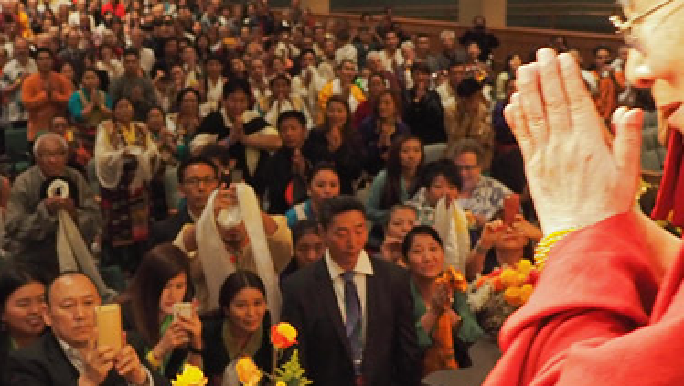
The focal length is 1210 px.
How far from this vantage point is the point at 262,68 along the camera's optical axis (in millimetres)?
10905

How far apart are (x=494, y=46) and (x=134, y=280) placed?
11.0 m

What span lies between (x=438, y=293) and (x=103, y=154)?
3.14m

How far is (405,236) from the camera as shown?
542cm

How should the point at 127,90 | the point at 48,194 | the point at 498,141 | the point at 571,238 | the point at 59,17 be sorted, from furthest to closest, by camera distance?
1. the point at 59,17
2. the point at 127,90
3. the point at 498,141
4. the point at 48,194
5. the point at 571,238

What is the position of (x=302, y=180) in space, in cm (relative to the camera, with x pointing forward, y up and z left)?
(775, 8, 25)

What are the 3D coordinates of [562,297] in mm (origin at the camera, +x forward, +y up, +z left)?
(1069, -91, -192)

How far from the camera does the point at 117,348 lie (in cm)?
305

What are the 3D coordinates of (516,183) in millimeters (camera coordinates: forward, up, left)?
(7499, 54, -1066)

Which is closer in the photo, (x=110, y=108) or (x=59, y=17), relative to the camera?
(x=110, y=108)

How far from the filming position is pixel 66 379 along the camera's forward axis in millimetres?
3654

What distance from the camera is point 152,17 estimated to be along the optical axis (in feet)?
51.6

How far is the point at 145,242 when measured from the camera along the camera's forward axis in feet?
23.4

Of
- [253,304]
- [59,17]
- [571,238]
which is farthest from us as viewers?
[59,17]

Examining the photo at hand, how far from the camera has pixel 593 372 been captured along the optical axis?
0.97 metres

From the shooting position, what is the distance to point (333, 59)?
46.0 feet

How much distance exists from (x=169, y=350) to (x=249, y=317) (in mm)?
454

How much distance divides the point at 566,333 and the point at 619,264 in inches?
3.5

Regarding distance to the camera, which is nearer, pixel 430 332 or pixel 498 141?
pixel 430 332

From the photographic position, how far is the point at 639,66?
1184 millimetres

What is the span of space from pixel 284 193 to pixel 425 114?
251cm

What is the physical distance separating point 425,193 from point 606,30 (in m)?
13.2

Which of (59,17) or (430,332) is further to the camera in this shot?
(59,17)
